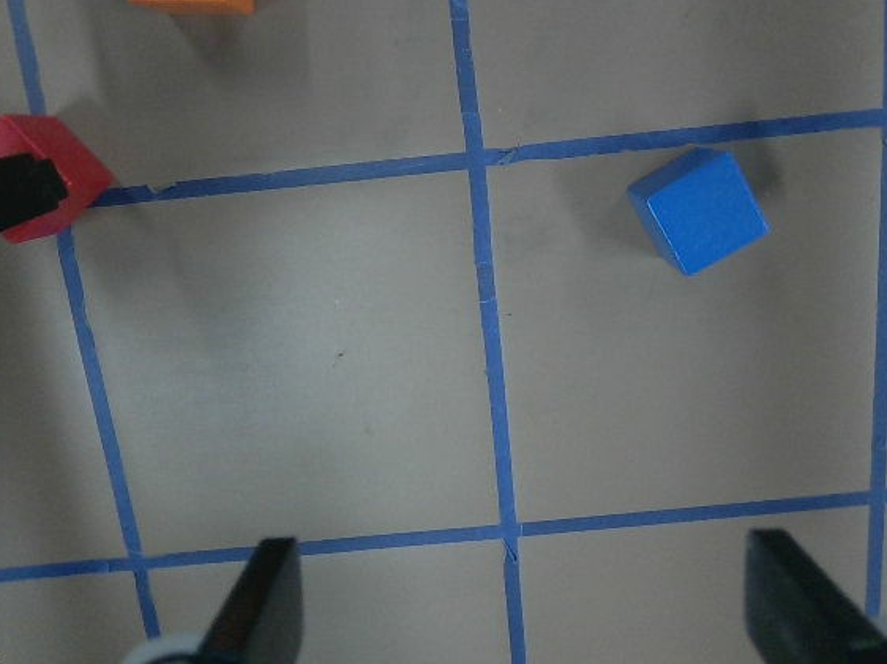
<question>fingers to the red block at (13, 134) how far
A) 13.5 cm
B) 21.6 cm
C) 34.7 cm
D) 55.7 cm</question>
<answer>C</answer>
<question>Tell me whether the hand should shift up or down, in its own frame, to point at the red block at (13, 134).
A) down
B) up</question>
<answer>B</answer>
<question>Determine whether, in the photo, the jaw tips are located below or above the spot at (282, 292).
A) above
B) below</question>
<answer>B</answer>
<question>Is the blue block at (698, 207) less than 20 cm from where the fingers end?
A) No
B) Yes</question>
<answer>A</answer>
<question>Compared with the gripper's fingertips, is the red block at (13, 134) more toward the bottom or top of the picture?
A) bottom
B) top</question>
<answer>B</answer>
